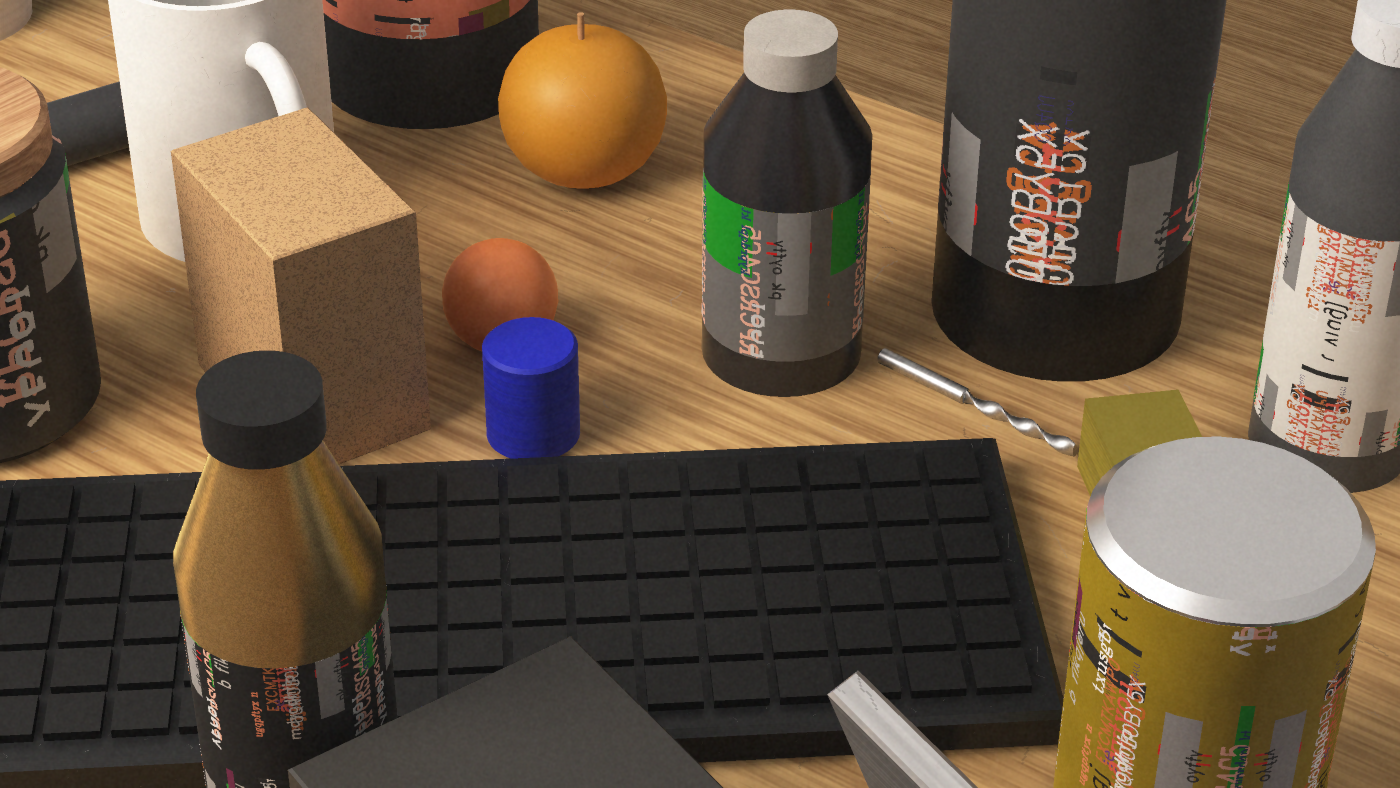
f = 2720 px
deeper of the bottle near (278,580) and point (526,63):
point (526,63)
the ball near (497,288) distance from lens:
91.1 cm
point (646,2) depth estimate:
281.1 cm
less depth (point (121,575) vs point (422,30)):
point (121,575)
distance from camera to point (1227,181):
254.8 cm
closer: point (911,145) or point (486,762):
point (486,762)
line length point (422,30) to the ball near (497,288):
15.9 cm
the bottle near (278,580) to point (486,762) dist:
6.8 cm
